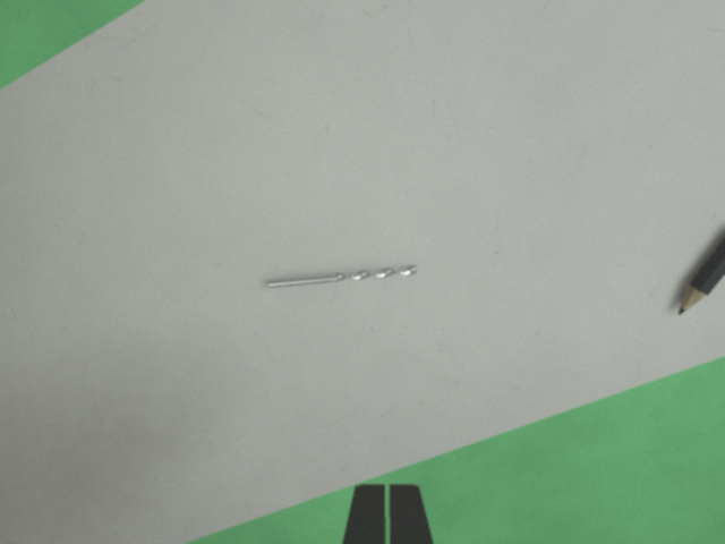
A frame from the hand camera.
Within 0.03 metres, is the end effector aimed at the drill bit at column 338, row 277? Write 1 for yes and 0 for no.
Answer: 1
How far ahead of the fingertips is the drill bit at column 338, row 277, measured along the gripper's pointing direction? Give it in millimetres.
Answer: 104 millimetres from the fingertips.
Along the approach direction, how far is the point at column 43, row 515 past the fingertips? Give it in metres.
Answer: About 0.110 metres.
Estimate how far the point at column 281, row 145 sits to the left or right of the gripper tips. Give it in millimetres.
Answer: It comes to 35 millimetres to the left.
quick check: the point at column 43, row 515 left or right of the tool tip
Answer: The point at column 43, row 515? left.
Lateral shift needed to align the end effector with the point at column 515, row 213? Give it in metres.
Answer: Probably 0.046 metres to the right.
